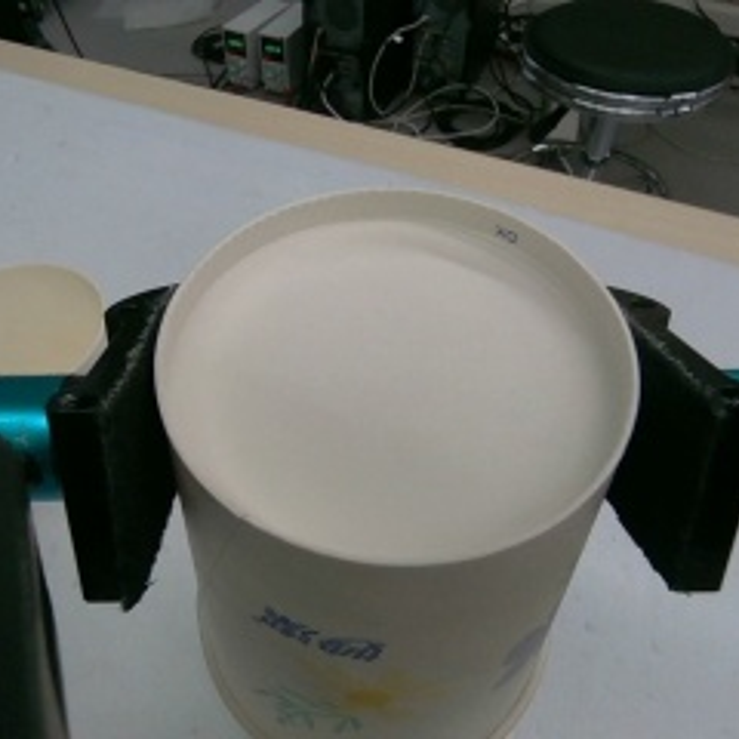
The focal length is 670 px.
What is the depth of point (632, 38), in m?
1.017
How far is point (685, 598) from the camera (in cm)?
25.9
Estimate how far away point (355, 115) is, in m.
1.668
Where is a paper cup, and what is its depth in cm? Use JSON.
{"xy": [395, 374], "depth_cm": 8.7}
